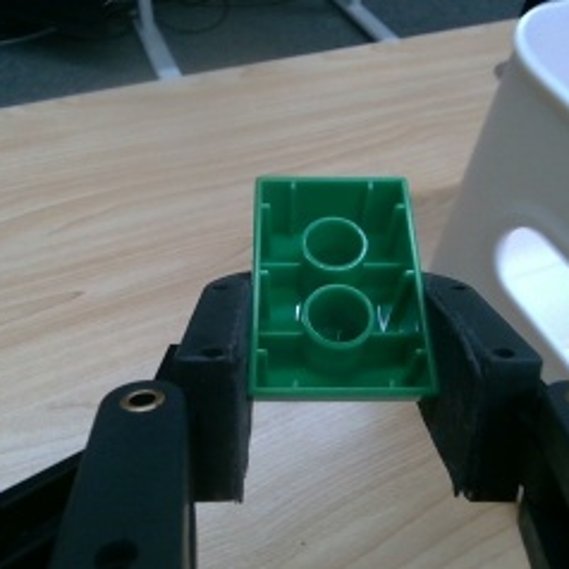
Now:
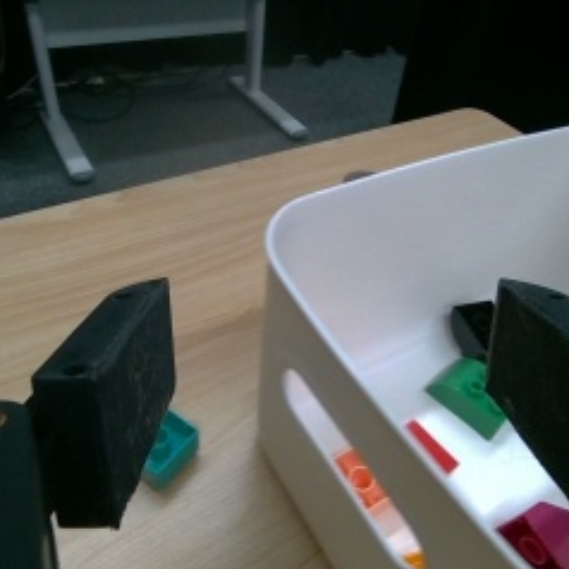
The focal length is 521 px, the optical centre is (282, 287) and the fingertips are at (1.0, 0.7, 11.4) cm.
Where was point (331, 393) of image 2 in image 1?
out of view
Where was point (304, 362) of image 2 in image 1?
[552, 207]
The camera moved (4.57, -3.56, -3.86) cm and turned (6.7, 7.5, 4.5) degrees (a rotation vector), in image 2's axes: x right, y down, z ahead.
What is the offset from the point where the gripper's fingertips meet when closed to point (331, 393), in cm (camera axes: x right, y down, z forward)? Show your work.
Same point in image 1: out of view, so can't triangulate
Estimated depth ~ 17.4 cm
Right of the camera = (x - centre x) * depth / focal length = (331 - 282) * 17.4 / 521 = 1.6 cm
Down from the camera = (y - centre y) * depth / focal length = (393 - 287) * 17.4 / 521 = 3.5 cm
From the fingertips = (right, down, depth) - fingertips = (1.6, 3.5, 17.4) - (1.0, 0.7, 11.4) = (0.6, 2.8, 6.0) cm
Between the fingers? no
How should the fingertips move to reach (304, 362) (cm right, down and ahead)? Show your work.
Same point in image 1: (552, 207)
Lens distortion: small
Corrected for the turn = (552, 207) rotated by (-6.7, -7.5, -4.5) degrees = (464, 254)
Shift in x = 464 - 304 = 160 px
Pixels from centre = 464 - 282 = 182 px
Depth = (focal length * move right - pixels from centre * move ahead) / shift = (521 * 4.57 - 182 * (-3.86)) / 160 = (2380.97 - (-702.52)) / 160 = 3083.49 / 160 = 19.3 cm
Right of the camera = (x - centre x) * depth / focal length = (304 - 282) * 19.3 / 521 = 0.8 cm
Down from the camera = (y - centre y) * depth / focal length = (362 - 287) * 19.3 / 521 = 2.8 cm
From the fingertips = (right, down, depth) - fingertips = (0.8, 2.8, 19.3) - (1.0, 0.7, 11.4) = (-0.2, 2.1, 7.9) cm
Between the fingers? no
